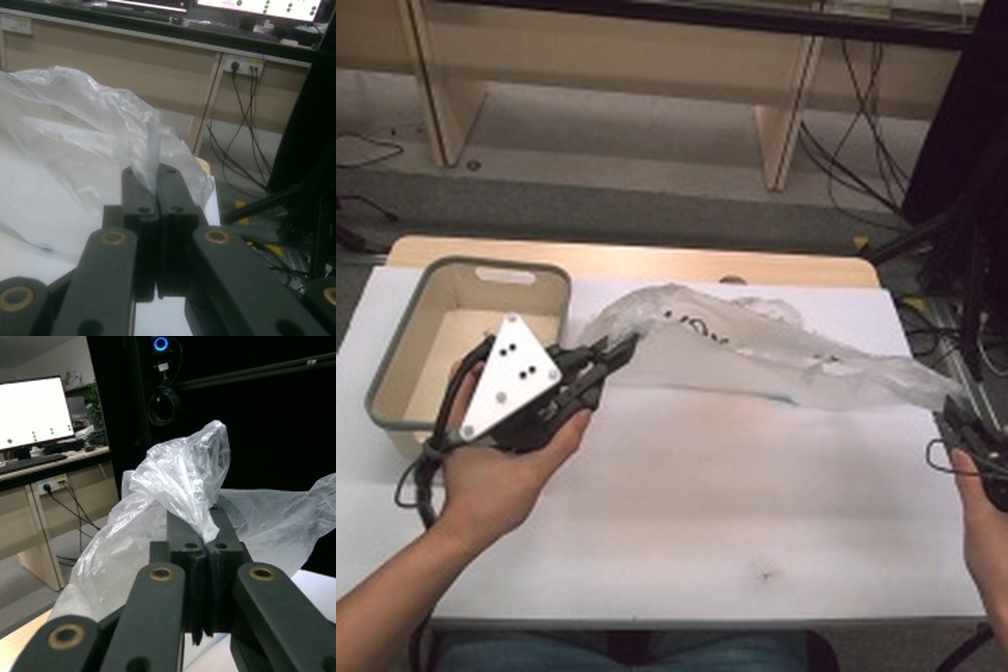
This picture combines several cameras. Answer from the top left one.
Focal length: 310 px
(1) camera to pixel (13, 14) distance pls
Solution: Close to 1464 mm.
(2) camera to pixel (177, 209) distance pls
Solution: Close to 83 mm.
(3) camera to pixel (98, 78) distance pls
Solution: Close to 1666 mm.
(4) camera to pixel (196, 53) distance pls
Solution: Close to 1570 mm.
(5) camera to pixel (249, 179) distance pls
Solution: Close to 1880 mm.
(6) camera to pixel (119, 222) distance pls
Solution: Close to 84 mm.
